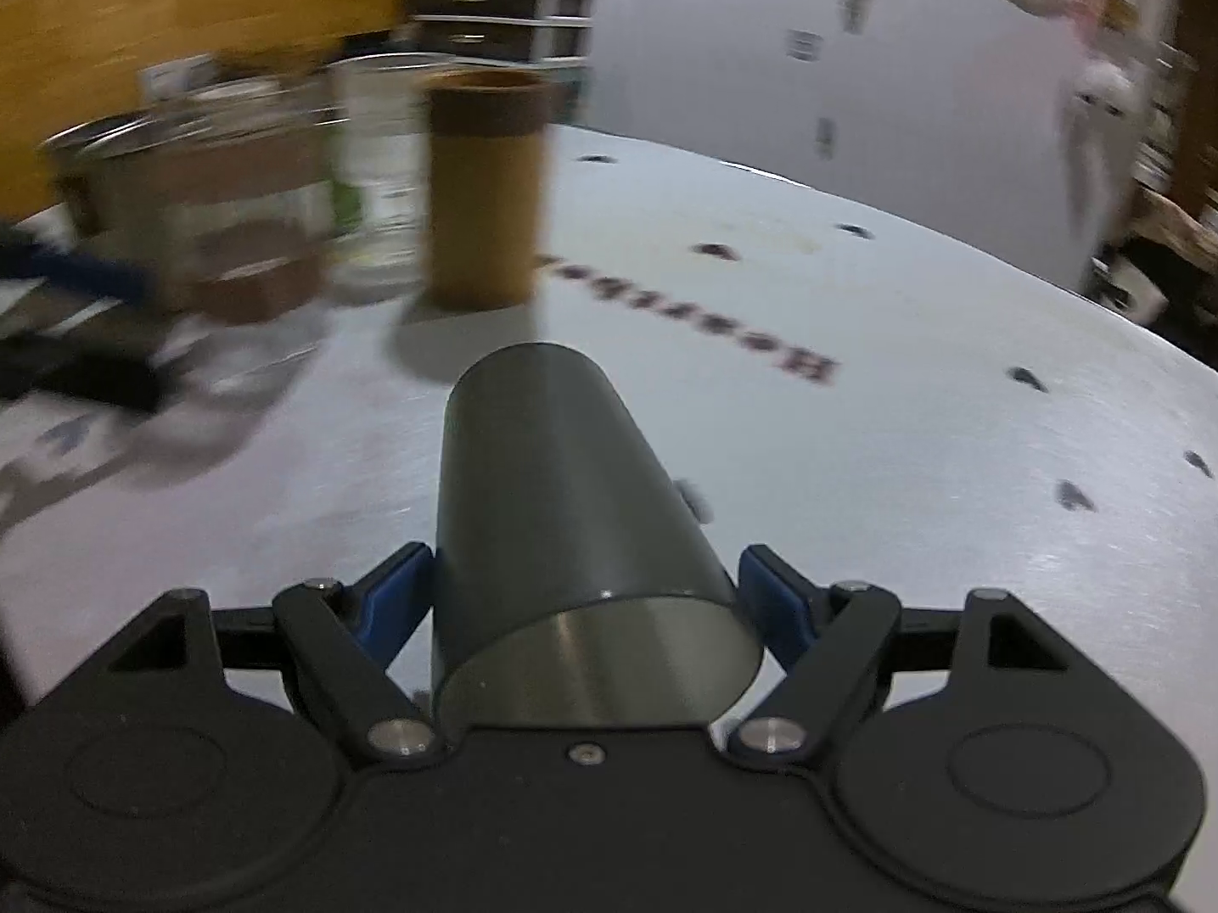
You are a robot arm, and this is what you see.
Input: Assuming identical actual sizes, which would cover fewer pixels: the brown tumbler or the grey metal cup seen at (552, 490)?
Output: the brown tumbler
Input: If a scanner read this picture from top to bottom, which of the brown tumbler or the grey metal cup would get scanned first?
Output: the brown tumbler
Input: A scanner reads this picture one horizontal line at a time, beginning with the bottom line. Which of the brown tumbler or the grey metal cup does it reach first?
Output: the grey metal cup
